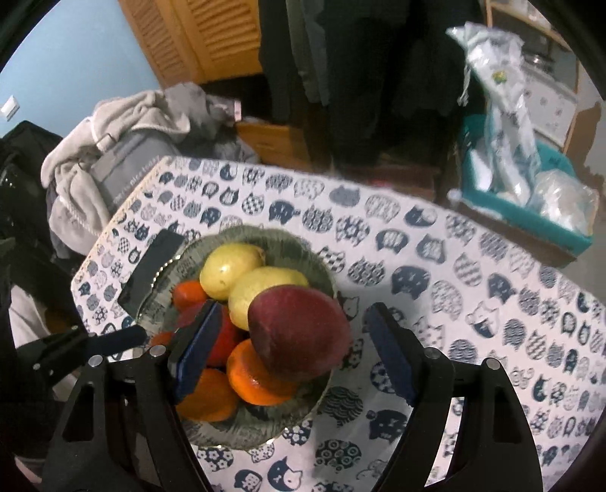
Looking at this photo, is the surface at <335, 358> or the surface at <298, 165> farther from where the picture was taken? The surface at <298, 165>
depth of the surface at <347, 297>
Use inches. 9.2 inches
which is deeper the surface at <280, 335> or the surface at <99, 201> The surface at <99, 201>
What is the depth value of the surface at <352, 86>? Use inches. 13.7 inches
